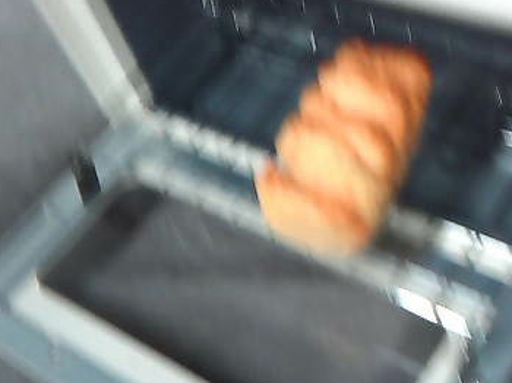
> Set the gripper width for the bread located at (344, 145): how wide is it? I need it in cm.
Looks like 5.9 centimetres.
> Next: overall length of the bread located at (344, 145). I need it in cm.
around 10.3 centimetres
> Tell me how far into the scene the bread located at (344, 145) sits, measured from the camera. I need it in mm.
About 284 millimetres.
